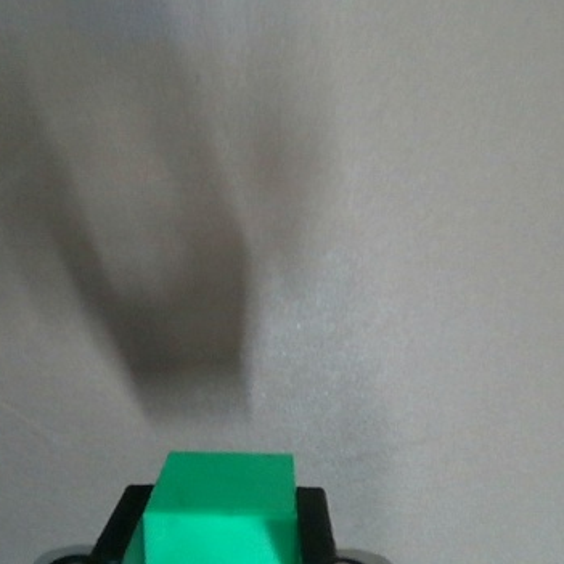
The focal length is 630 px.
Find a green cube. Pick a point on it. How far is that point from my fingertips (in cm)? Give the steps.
Where the fingertips would meet: at (224, 549), depth ≈ 16.4 cm
Green cube: at (222, 553), depth ≈ 13.4 cm
Ahead = object depth − fingertip depth = 13.4 − 16.4 = -3.0 cm
Right of the fingertips ≈ 0.1 cm
Down from the fingertips ≈ -1.1 cm
Total distance = √(ahead² + right² + down²) = √((-3.0)² + 0.1² + (-1.1)²) = 3.2 cm
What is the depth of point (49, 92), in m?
0.157
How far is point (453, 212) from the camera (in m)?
0.182
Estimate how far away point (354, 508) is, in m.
0.230
